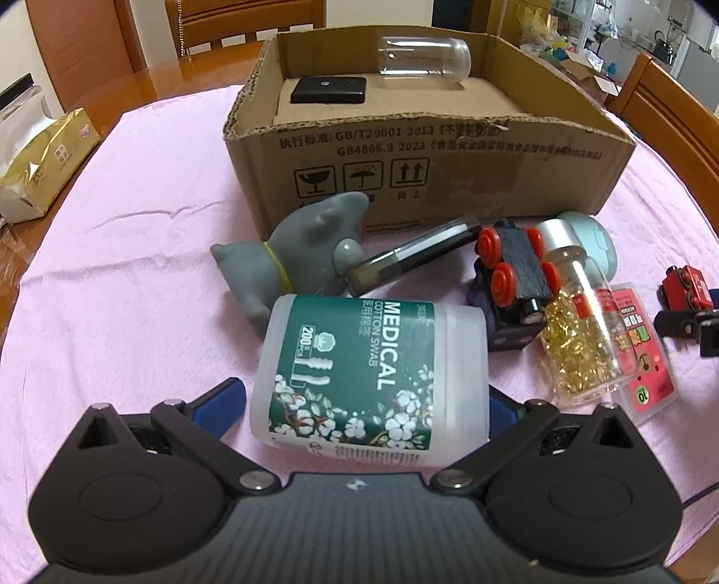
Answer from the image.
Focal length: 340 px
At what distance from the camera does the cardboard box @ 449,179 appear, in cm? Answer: Maybe 16.7 cm.
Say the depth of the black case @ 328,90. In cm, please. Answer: Its depth is about 25.8 cm.
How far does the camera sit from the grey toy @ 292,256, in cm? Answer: 13.9 cm, roughly.
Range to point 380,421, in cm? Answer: It's roughly 10.4 cm from the lens.
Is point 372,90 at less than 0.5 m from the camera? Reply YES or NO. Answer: YES
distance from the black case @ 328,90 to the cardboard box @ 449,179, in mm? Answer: Around 172 mm.
